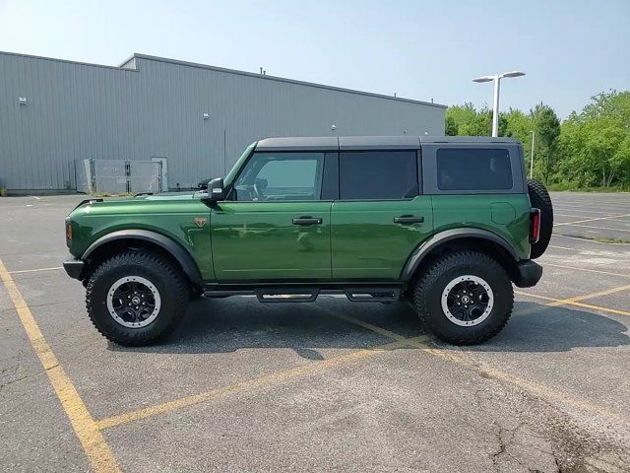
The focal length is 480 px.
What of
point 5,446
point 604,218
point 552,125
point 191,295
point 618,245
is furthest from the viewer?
point 552,125

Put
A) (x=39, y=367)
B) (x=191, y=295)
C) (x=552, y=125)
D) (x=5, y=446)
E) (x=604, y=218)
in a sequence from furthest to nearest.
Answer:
(x=552, y=125)
(x=604, y=218)
(x=191, y=295)
(x=39, y=367)
(x=5, y=446)

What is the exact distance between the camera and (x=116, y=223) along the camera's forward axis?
445cm

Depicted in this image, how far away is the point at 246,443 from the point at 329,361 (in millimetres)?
1399

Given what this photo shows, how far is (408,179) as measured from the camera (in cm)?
458

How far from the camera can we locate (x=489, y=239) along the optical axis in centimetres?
445

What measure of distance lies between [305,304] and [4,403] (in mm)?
3381

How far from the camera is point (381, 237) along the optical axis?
4.44 m

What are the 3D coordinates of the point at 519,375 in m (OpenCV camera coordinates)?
(1.64, 1.12, 3.83)

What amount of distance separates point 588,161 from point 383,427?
59739 mm

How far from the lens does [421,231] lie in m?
4.46

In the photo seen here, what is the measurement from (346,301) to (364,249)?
6.14 feet

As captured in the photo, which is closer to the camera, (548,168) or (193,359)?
(193,359)

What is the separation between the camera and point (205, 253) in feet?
14.7

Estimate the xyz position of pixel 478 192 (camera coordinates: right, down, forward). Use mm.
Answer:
(1555, -416, 4535)

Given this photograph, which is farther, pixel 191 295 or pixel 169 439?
pixel 191 295

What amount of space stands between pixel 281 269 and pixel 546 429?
2.49 m

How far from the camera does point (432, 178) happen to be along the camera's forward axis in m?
4.56

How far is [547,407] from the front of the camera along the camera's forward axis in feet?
10.8

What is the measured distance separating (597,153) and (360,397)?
5985cm

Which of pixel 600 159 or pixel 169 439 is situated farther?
pixel 600 159

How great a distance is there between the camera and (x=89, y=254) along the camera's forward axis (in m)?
4.43

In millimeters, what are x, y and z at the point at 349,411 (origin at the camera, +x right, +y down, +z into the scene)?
(237, 1183, 3236)
